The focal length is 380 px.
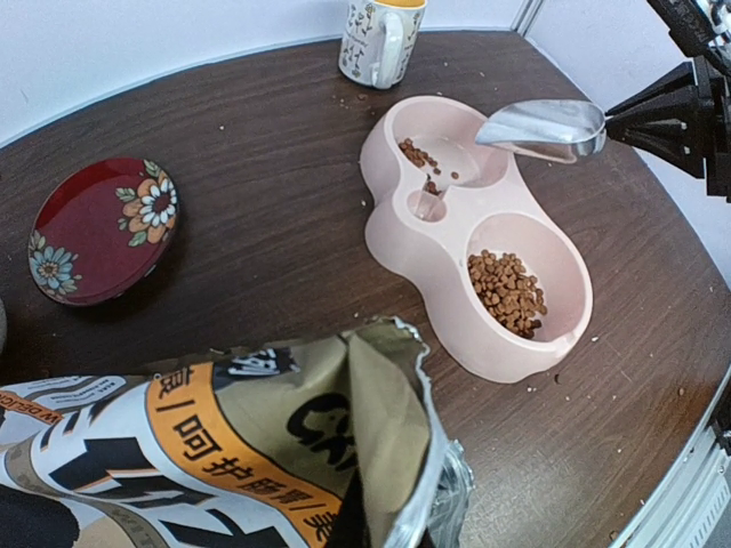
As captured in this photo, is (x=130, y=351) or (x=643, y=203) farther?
(x=643, y=203)

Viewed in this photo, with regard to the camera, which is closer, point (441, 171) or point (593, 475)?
point (593, 475)

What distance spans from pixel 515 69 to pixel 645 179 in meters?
0.285

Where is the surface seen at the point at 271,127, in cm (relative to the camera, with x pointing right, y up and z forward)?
(-11.3, 17.1, 38.2)

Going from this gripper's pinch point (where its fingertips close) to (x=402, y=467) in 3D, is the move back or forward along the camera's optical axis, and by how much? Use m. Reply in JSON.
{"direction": "back", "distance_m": 0.023}

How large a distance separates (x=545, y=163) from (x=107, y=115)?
21.68 inches

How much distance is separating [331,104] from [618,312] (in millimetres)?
408

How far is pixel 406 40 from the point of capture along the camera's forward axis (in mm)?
380

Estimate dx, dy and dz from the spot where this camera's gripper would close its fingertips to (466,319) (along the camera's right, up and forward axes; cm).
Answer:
(6.8, 2.7, 19.4)

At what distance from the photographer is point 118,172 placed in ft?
1.013

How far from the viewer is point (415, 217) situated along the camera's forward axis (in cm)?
30.3

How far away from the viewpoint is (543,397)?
0.314 metres

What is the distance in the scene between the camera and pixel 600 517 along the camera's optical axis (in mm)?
273

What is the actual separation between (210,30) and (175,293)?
36.2 cm

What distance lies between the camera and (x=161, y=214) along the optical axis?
0.303 metres

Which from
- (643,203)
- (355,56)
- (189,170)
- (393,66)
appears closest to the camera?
(189,170)

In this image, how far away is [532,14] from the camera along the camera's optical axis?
2.025ft

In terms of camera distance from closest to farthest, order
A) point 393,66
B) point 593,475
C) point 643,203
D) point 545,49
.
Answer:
point 593,475 < point 393,66 < point 643,203 < point 545,49

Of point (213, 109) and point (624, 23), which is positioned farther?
point (624, 23)

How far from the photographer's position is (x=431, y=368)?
306 millimetres

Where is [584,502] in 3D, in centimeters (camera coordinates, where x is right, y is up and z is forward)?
(19.1, -19.9, 27.7)

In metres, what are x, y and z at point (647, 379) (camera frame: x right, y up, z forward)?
(0.302, -0.105, 0.346)

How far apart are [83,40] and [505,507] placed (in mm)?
655

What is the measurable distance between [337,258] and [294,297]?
5.2 centimetres

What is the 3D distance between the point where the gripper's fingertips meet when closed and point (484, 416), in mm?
230

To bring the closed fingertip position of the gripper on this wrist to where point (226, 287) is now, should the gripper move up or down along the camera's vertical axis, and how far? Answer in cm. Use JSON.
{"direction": "up", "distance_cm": 5.2}

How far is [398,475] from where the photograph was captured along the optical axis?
0.070 metres
